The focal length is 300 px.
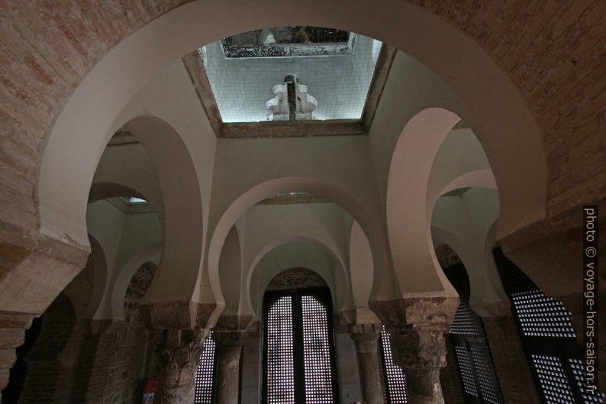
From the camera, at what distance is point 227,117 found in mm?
5406

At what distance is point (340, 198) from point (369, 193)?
1.80 ft

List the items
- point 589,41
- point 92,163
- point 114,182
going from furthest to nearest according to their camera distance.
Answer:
point 114,182 → point 92,163 → point 589,41

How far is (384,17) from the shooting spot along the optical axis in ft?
7.30

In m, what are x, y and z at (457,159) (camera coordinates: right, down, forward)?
(2.60, -0.72, 5.11)

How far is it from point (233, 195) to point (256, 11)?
9.27ft

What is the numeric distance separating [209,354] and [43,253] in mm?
11527

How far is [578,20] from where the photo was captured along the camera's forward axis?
129 cm

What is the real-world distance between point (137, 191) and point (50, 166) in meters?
3.76

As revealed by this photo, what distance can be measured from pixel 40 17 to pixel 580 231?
101 inches

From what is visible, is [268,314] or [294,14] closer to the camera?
[294,14]

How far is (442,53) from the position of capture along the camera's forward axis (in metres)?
2.12

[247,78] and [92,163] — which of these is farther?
[247,78]

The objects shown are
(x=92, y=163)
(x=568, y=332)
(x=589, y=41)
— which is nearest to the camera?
(x=589, y=41)

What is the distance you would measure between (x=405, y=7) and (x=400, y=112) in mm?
1840

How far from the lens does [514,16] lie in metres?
1.53

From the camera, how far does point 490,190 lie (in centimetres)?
702

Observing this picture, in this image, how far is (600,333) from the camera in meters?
1.36

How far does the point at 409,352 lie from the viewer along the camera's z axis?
3707 millimetres

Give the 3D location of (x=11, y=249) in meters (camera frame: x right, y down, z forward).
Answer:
(-1.19, 0.19, 1.24)

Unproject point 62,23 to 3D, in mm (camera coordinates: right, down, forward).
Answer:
(-1148, -851, 1451)

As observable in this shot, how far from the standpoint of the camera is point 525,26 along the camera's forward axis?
1.50 meters
